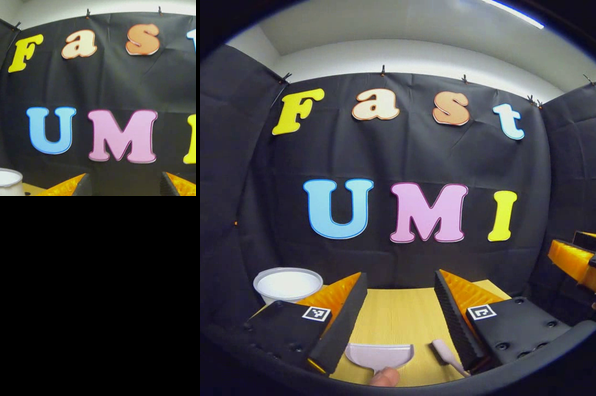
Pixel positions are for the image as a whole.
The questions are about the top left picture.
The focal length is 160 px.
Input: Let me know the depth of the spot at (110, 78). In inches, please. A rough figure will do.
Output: 28 inches.
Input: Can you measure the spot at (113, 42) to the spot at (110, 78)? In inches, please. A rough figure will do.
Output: 9 inches.
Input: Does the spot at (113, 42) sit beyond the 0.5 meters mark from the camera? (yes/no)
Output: Yes.
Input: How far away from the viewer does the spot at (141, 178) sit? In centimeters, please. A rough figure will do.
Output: 60 centimeters.
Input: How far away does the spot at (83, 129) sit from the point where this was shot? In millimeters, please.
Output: 714 millimeters.
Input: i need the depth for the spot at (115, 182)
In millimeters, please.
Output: 629 millimeters.
